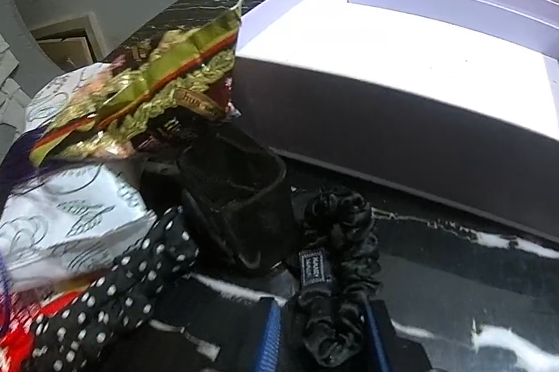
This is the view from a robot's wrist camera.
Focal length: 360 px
- If the photo were rotated 90 degrees clockwise, would the black pouch appear above or below the black scrunchie? Return JSON.
- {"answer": "above"}
- Counting objects from the left edge of the photo, would the black scrunchie be counted before the black pouch? Return JSON.
- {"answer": "no"}
- Does a rightward nudge carry the gold-green snack bag at (x=145, y=96) away from the centre or toward the centre of the image? Return JSON.
- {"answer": "toward the centre"}
- Which half of a non-mirrored copy of this photo contains the part of the gold-green snack bag at (x=145, y=96), right or left? Return JSON.
- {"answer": "left"}
